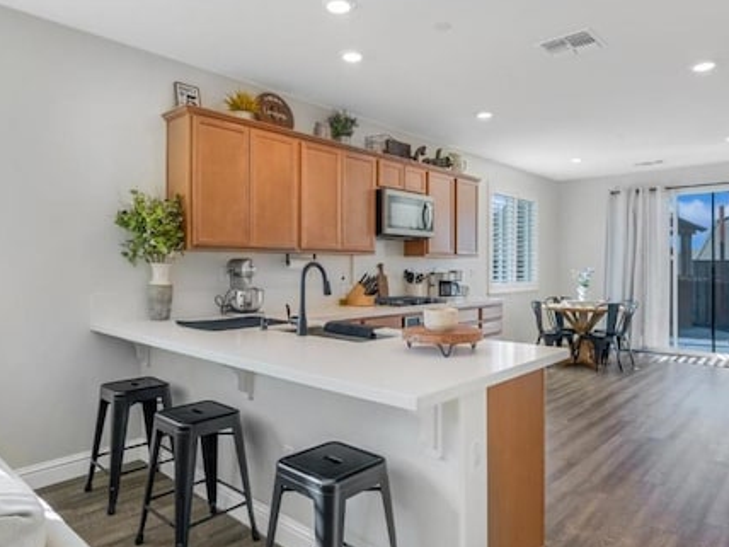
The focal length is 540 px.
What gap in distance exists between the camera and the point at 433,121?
5169 mm

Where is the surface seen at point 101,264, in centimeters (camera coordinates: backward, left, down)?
(-335, 162, -6)

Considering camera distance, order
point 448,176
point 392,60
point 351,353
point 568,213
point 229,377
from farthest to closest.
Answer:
point 568,213, point 448,176, point 392,60, point 229,377, point 351,353

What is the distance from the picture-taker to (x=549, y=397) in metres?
5.12

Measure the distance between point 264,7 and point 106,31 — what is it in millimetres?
1053

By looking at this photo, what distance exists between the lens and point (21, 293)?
10.0 feet

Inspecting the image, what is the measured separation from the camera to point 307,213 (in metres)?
4.16

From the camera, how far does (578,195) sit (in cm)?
845

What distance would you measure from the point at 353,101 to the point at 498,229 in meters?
3.36

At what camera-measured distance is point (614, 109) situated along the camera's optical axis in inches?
186

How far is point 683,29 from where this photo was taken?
3.11 m

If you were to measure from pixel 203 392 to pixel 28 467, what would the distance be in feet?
3.74

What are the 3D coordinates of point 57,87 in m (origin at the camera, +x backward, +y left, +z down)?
(-3.15, 1.78, -1.08)

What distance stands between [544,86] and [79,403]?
3.93 metres

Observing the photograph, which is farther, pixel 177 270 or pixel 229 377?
pixel 177 270

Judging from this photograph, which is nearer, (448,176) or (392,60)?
(392,60)

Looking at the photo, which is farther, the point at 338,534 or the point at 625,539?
the point at 625,539

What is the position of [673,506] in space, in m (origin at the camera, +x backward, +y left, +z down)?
(-2.83, -1.63, 1.23)

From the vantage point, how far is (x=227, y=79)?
13.0 ft

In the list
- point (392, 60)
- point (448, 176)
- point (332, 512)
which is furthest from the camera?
point (448, 176)

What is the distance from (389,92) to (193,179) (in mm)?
1774

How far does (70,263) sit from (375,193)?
2502mm

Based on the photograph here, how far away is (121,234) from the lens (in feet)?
11.2
